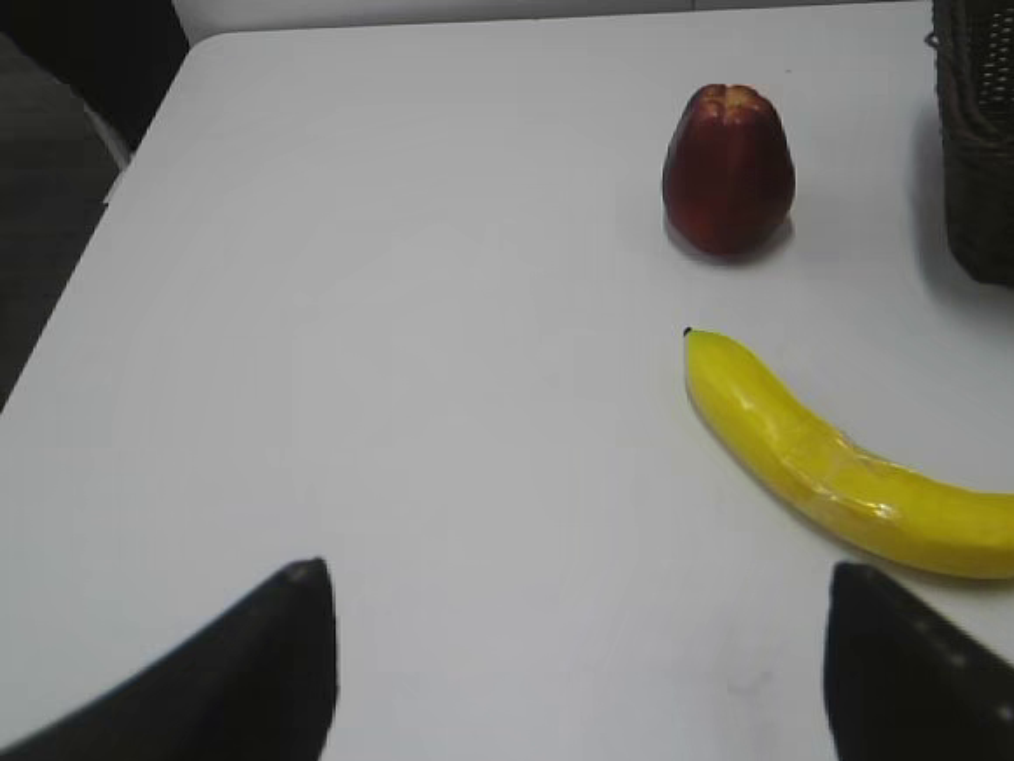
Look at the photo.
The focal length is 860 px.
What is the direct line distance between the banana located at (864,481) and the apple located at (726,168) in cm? About 18.8cm.
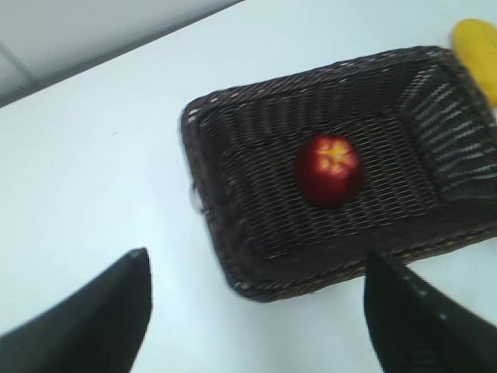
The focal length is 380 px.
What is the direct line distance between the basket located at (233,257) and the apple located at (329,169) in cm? About 14.5cm.
